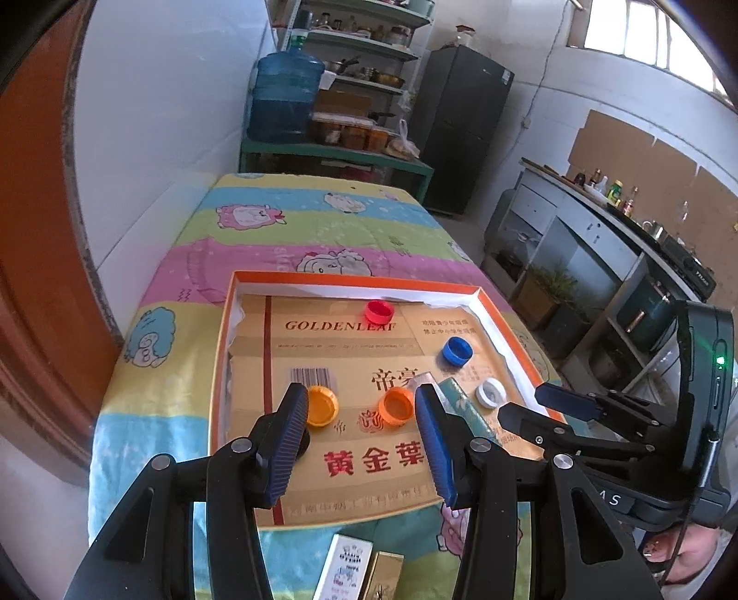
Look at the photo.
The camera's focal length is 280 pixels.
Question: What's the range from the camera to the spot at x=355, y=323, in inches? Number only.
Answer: 11.5

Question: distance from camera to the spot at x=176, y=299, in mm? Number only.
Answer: 256

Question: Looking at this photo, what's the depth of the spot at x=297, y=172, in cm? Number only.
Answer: 164.9

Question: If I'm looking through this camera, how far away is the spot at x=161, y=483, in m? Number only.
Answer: 0.053

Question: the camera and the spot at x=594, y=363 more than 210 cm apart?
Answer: no

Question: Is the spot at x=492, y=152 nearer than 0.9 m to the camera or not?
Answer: no

